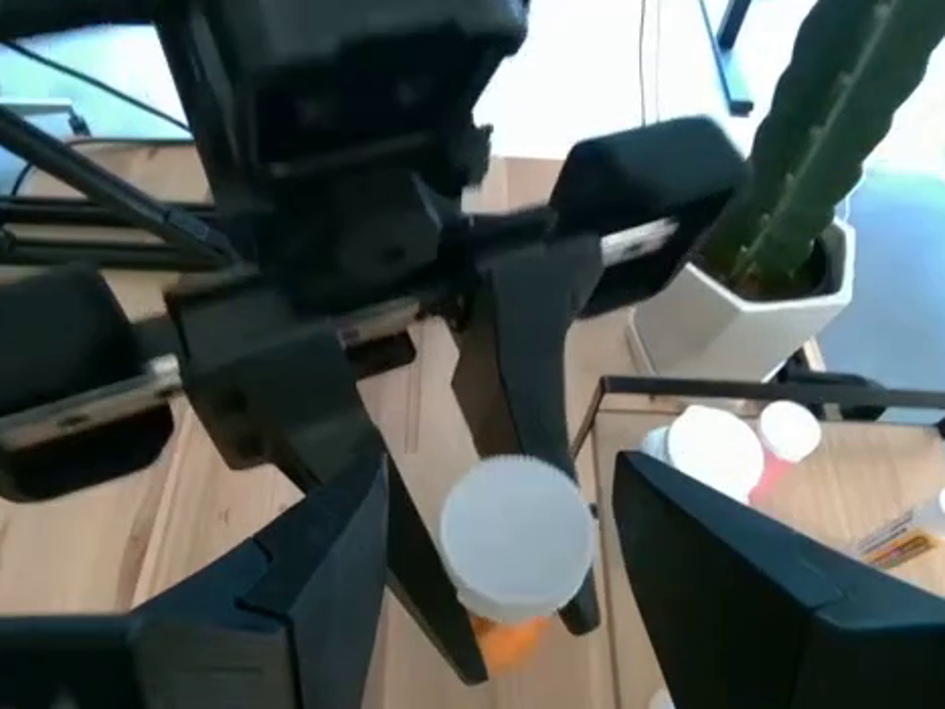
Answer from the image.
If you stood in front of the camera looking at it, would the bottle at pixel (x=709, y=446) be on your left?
yes
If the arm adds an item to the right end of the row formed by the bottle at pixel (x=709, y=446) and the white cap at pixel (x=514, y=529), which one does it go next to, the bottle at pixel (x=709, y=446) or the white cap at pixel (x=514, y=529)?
the bottle
